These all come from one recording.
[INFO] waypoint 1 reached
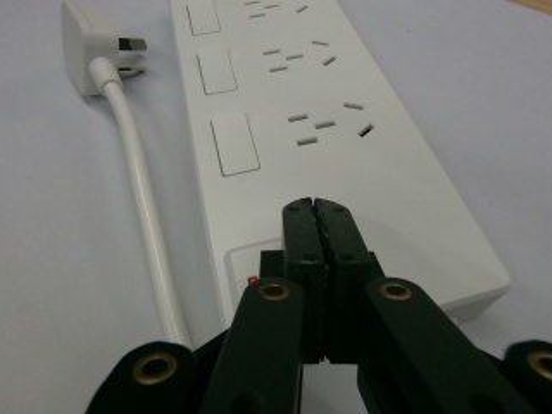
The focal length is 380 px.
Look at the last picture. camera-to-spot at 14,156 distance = 17.2 cm.
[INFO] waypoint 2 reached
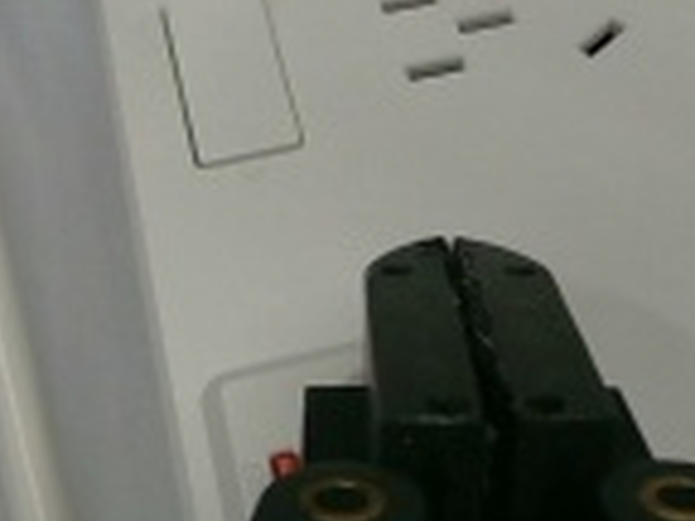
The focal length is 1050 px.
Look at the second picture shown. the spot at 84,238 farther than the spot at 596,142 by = 2.4 cm.
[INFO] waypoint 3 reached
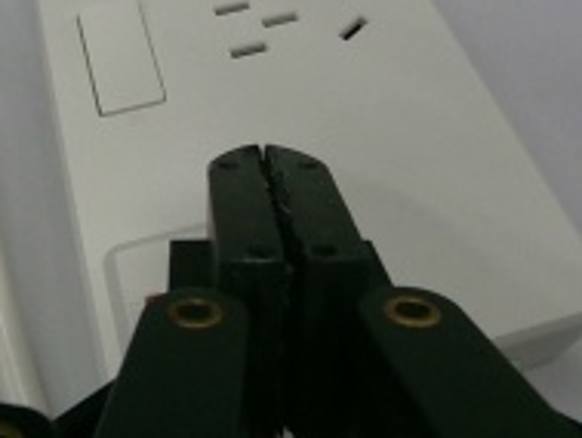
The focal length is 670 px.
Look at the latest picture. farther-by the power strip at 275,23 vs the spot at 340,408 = 6.0 cm.
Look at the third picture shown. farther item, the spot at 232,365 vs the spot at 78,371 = The spot at 78,371.
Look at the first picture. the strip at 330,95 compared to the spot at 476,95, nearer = The strip at 330,95.
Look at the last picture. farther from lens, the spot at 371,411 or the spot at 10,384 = The spot at 10,384.
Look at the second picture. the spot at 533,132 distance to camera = 13.0 cm.
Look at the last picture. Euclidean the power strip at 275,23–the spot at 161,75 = 2.7 cm.
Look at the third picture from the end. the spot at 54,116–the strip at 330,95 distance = 13.7 cm.
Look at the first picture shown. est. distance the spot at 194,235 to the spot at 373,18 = 17.5 cm.
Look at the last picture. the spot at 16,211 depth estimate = 14.3 cm.
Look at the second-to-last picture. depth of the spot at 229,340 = 11.6 cm.
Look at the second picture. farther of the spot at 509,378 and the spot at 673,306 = The spot at 673,306.
